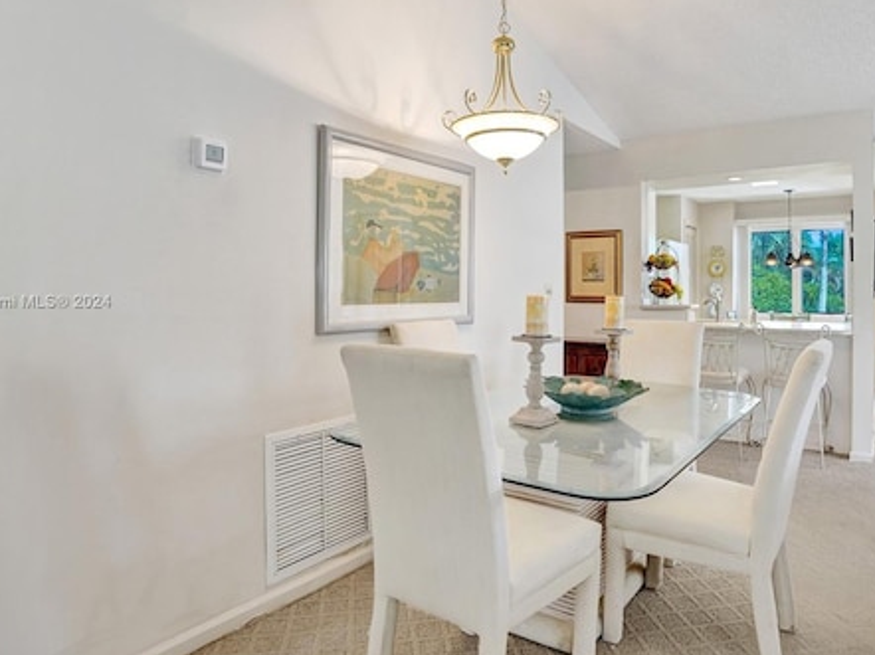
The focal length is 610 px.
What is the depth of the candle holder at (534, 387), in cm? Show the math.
Edges: (536, 334), (533, 429)
True size ≈ 34.2 cm
Size in pixels = √((536 - 533)² + (429 - 334)²) = 95 px
Depth = focal length × true size / size in pixels = 610 × 34.2 / 95 = 219.6 cm
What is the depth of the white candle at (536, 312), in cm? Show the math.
Edges: (536, 294), (536, 335)
True size ≈ 14.4 cm
Size in pixels = 335 - 294 = 41 px
Depth = focal length × true size / size in pixels = 610 × 14.4 / 41 = 214.2 cm
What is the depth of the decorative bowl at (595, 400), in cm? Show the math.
Edges: (543, 388), (647, 390)
True size ≈ 38.2 cm
Size in pixels = √((647 - 543)² + (390 - 388)²) = 104 px
Depth = focal length × true size / size in pixels = 610 × 38.2 / 104 = 224.1 cm
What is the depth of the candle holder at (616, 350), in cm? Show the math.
Edges: (616, 328), (616, 379)
True size ≈ 21.6 cm
Size in pixels = 379 - 328 = 51 px
Depth = focal length × true size / size in pixels = 610 × 21.6 / 51 = 258.4 cm
